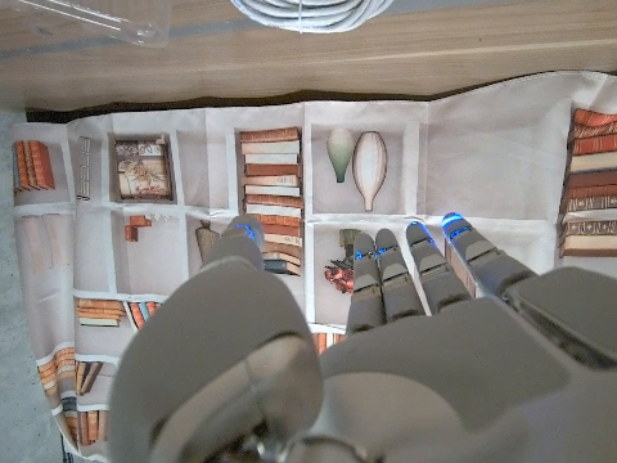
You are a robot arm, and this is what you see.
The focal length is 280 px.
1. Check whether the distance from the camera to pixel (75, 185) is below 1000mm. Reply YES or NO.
YES
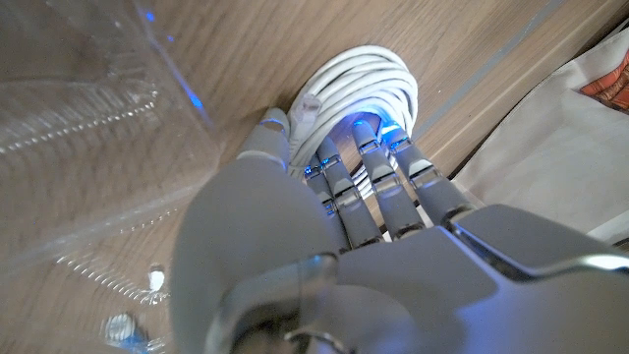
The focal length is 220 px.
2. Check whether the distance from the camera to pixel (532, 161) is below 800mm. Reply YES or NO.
YES
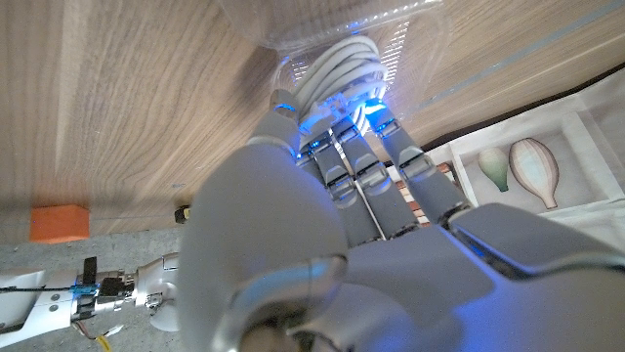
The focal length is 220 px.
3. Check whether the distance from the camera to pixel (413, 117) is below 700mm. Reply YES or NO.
YES
